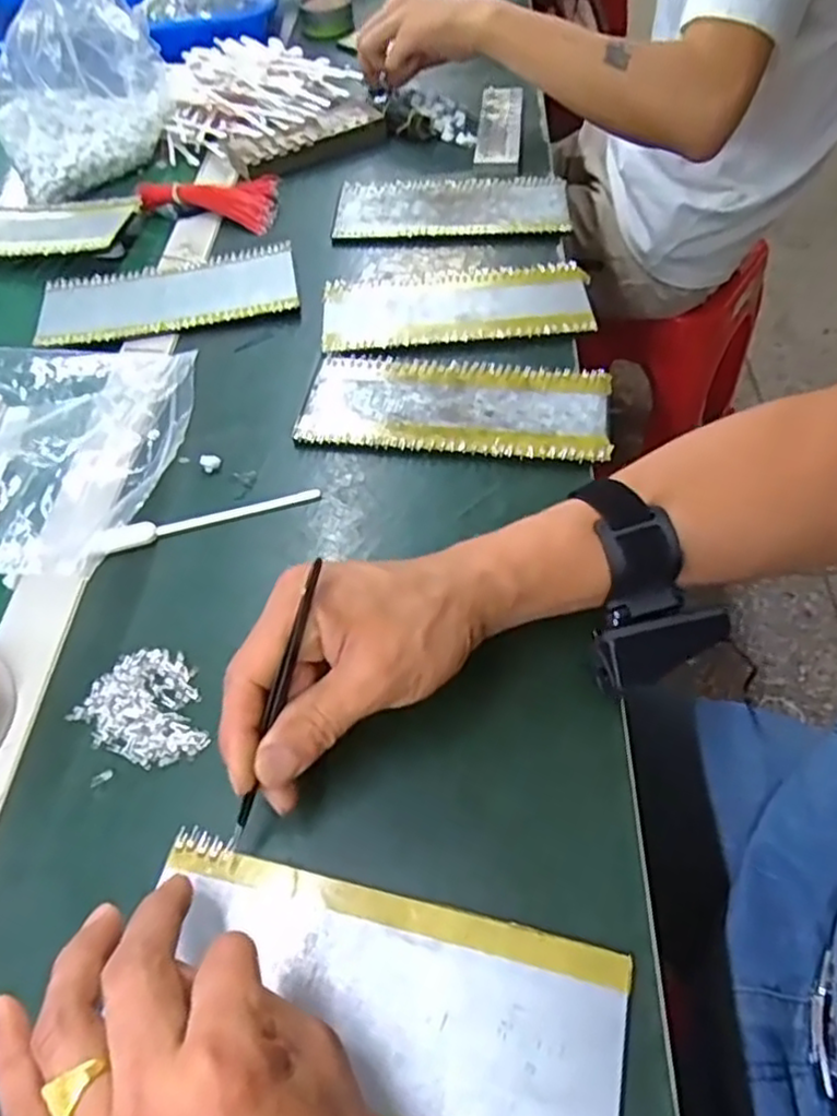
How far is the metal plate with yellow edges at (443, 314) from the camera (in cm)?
55.4
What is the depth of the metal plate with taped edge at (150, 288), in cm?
57.9
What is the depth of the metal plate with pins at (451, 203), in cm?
63.9
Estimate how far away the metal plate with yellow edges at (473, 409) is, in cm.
48.9
